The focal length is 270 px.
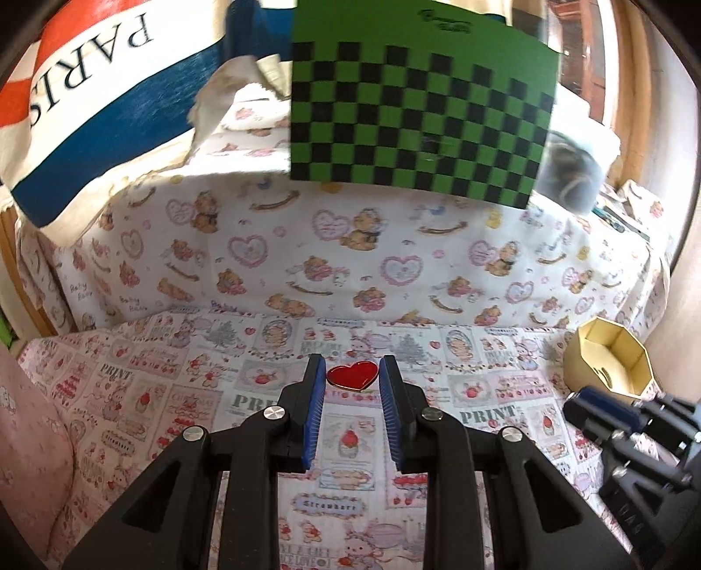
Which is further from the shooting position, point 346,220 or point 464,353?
point 464,353

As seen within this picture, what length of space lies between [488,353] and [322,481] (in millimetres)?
191

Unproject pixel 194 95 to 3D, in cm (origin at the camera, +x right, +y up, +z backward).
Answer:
(-12.2, 15.6, -14.3)

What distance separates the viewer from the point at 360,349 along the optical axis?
23.3 cm

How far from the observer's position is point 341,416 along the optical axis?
0.18 meters

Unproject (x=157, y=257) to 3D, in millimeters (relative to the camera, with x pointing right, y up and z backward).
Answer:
(-190, 35, -216)

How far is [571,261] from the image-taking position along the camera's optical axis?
0.699ft

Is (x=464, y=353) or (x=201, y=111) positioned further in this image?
(x=464, y=353)

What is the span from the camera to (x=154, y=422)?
0.15 m

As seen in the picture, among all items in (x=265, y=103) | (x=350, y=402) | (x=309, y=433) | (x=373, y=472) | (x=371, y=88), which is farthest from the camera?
(x=265, y=103)

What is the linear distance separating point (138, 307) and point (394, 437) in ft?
1.05

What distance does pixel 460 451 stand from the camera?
6.1 centimetres

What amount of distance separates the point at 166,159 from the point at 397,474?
308mm

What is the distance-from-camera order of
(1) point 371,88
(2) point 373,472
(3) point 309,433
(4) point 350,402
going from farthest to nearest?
(4) point 350,402
(2) point 373,472
(1) point 371,88
(3) point 309,433

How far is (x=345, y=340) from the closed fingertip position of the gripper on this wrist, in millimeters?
109

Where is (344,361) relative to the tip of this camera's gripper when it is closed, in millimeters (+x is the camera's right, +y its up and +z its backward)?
(-3, -23, -90)

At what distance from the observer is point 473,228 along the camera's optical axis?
7.80 inches

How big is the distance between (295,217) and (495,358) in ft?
0.73

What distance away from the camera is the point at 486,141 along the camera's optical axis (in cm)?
13.5

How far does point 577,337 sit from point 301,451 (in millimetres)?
296

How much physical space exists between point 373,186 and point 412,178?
0.03 metres

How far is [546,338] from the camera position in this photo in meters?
0.26

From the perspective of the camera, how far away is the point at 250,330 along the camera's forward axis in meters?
0.24

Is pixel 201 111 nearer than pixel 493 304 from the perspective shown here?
Yes

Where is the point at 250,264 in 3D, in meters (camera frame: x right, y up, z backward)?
(-0.086, 0.025, -0.224)

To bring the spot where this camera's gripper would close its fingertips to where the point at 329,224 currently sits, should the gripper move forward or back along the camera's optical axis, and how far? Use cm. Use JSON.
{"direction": "forward", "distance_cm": 7.0}

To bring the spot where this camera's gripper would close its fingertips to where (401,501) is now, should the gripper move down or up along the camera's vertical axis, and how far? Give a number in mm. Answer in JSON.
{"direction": "down", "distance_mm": 99}
